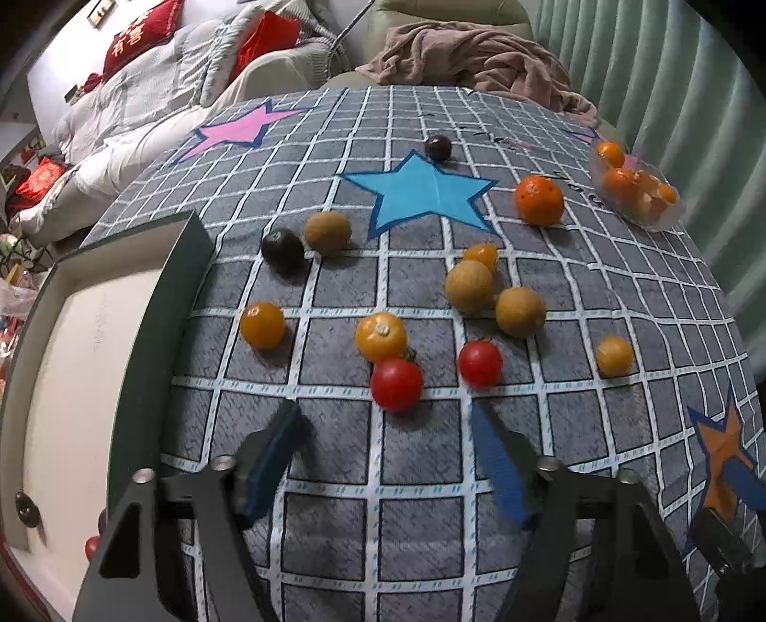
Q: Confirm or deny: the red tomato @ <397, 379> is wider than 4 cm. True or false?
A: False
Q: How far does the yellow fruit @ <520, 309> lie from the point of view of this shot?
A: Around 12.7 cm
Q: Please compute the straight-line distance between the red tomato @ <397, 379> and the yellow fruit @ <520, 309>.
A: Around 6.6 cm
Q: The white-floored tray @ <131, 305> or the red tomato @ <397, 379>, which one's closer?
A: The red tomato
